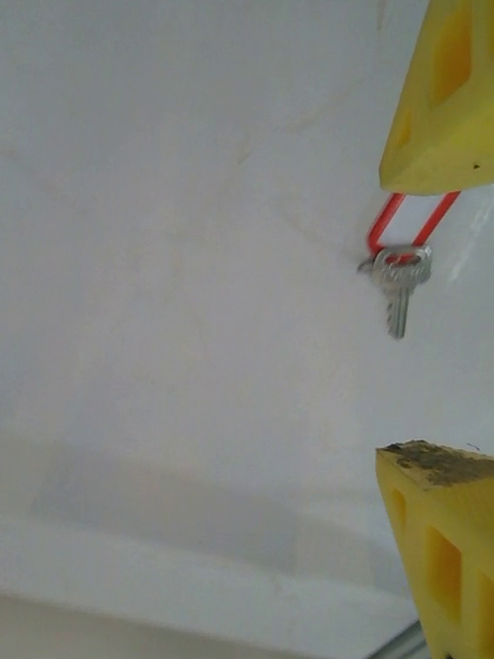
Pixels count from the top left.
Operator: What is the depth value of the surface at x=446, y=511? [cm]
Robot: The camera is 6.6cm from the surface at x=446, y=511.
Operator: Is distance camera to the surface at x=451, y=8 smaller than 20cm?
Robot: Yes
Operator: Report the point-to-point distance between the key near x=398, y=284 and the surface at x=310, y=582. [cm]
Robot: Straight line: 33.0cm.
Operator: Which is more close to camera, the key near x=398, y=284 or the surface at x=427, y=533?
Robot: The surface at x=427, y=533 is closer to the camera.
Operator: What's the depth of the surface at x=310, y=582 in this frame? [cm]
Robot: Somewhere near 42.4cm.
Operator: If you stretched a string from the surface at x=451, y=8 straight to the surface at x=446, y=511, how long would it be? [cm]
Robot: Roughly 7.0cm.
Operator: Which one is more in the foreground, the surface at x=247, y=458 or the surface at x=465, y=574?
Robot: Closer: the surface at x=465, y=574
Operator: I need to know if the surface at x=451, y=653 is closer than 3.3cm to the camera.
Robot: No
